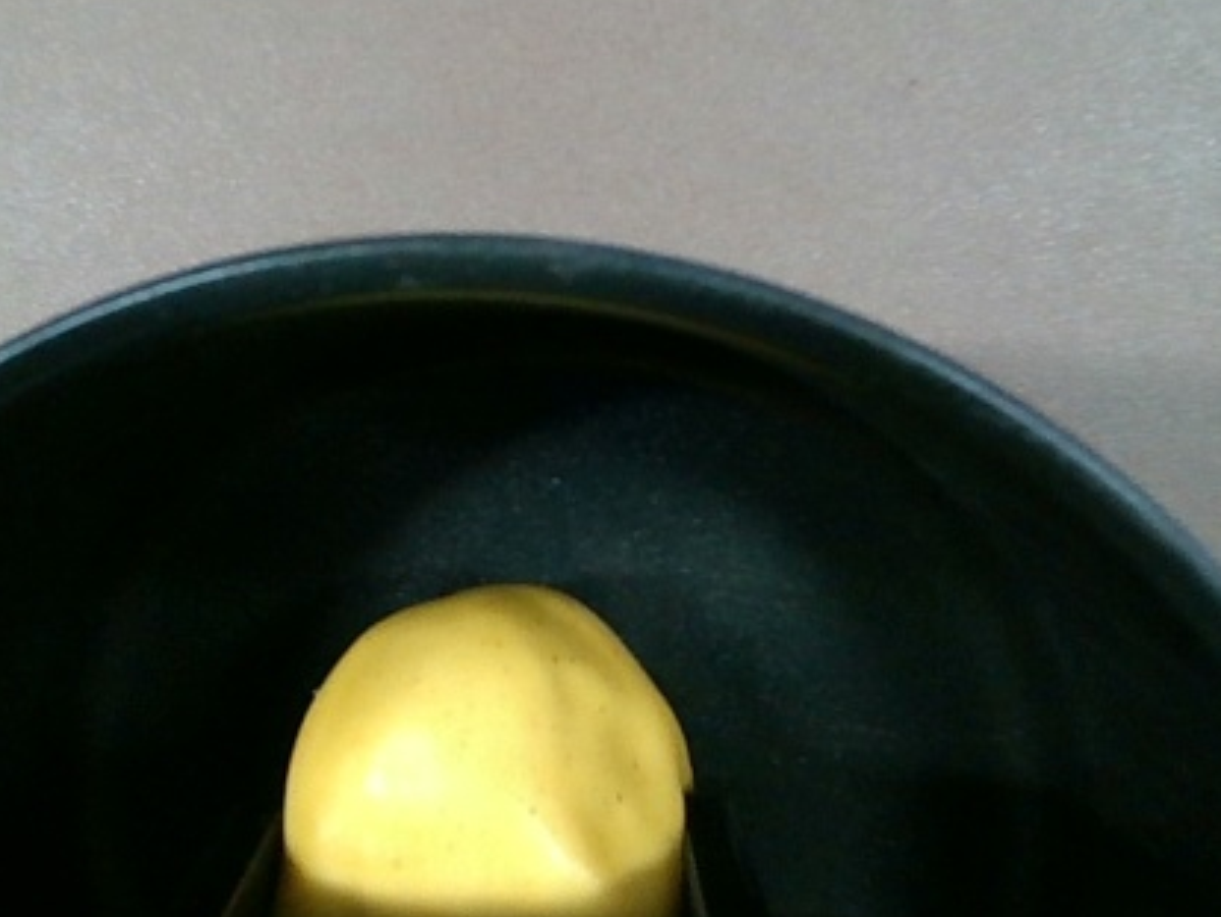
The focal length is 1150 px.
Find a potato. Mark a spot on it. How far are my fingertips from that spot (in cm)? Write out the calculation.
Where the fingertips would meet: at (483, 853), depth: about 16.4 cm
Potato: at (470, 859), depth: about 13.3 cm
Ahead = object depth - fingertip depth = 13.3 - 16.4 = -3.1 cm
Right of the fingertips: about 0.0 cm
Down from the fingertips: about -1.0 cm
Total distance = sqrt(ahead^2 + right^2 + down^2) = sqrt((-3.1)^2 + 0.0^2 + (-1.0)^2) = 3.3 cm
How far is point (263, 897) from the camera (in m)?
0.138
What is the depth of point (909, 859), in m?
0.173
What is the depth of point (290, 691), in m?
0.180
